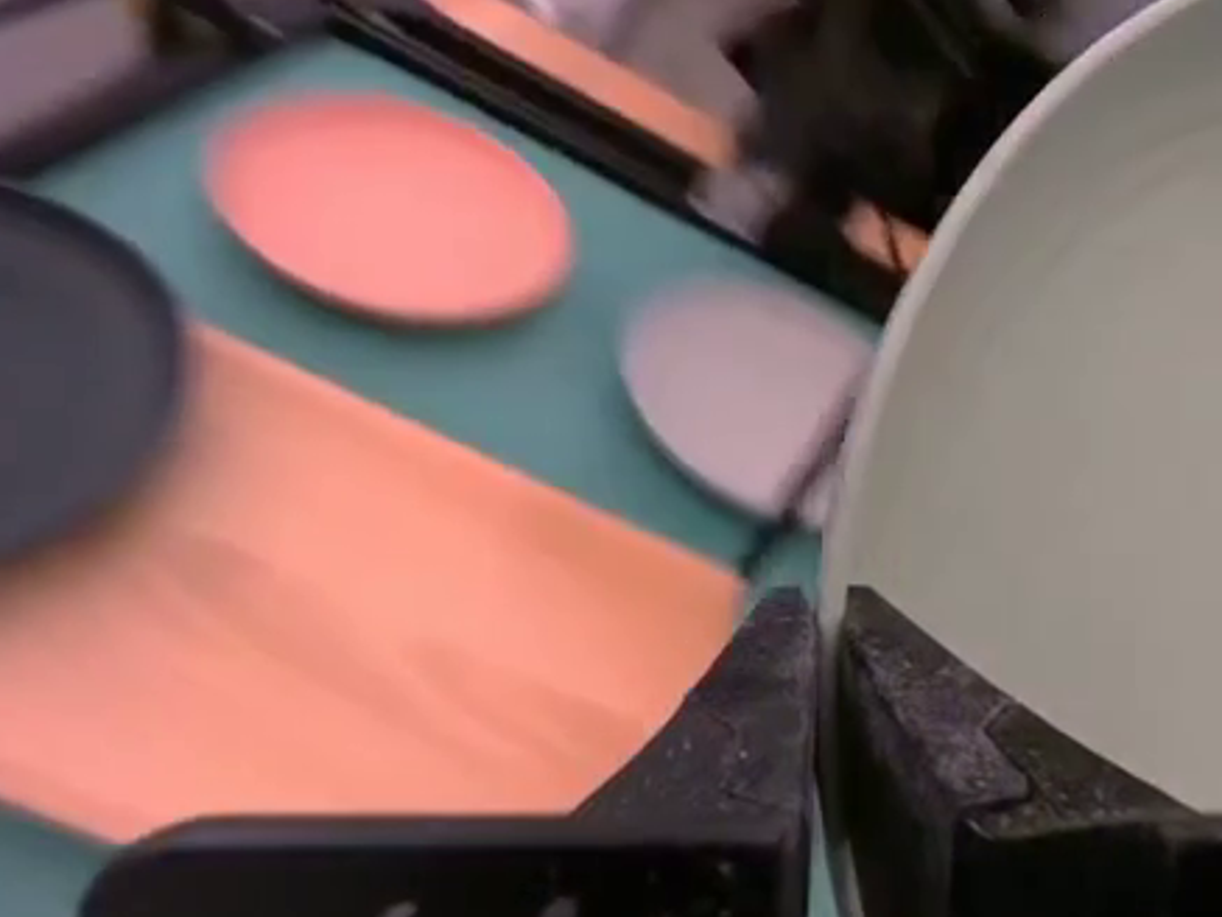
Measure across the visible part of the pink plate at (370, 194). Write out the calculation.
True size: about 19.5 cm
Edge pixels: (220, 136), (562, 282)
Size in the image = sqrt((562 - 220)^2 + (282 - 136)^2) = 372 px
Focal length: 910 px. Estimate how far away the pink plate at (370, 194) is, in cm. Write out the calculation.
Distance from the camera = focal length * true size / size in the image = 910 * 19.5 / 372 = 47.7 cm
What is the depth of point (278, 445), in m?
0.36
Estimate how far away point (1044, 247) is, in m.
0.12
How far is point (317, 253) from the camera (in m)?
0.47
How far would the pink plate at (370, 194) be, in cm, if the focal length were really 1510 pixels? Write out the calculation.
Distance from the camera = focal length * true size / size in the image = 1510 * 19.5 / 372 = 79.2 cm
